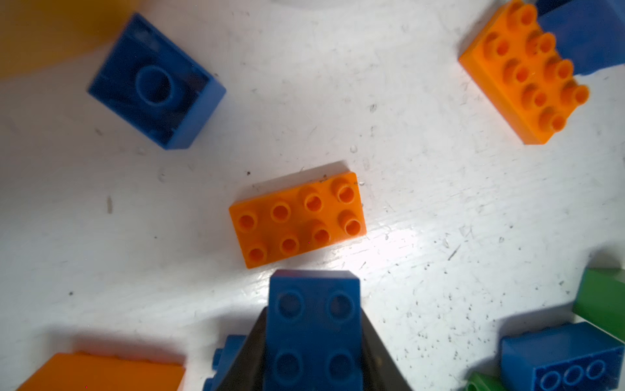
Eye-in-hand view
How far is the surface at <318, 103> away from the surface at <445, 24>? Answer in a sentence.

The distance separating the surface at <318, 103> and the surface at <445, 24> is roughly 74 mm.

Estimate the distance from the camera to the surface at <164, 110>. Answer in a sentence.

The depth at the surface at <164, 110> is 85 mm.

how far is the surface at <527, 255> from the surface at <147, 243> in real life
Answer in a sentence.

In the real scene, the surface at <147, 243> and the surface at <527, 255> are separated by 224 mm, point to point.

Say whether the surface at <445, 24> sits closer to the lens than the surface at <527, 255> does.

yes

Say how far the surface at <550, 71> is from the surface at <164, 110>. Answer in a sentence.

The estimated distance from the surface at <164, 110> to the surface at <550, 71> is 179 mm.

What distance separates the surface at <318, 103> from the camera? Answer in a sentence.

Looking through the camera, the surface at <318, 103> is about 109 mm away.

